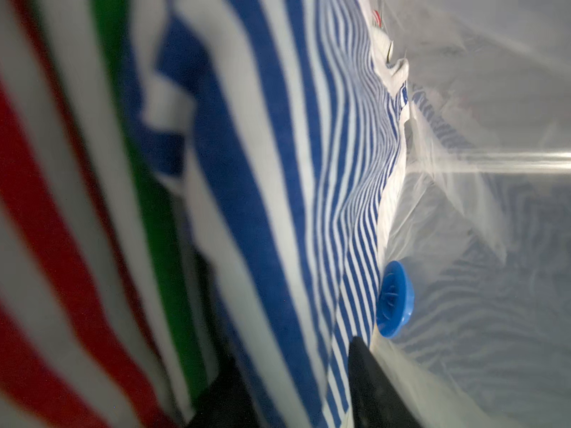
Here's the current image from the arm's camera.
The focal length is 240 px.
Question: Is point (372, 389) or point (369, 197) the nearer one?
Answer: point (372, 389)

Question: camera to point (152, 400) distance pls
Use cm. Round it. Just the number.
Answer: 7

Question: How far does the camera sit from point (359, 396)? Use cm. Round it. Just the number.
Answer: 7

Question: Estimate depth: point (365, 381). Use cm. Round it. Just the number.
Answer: 7

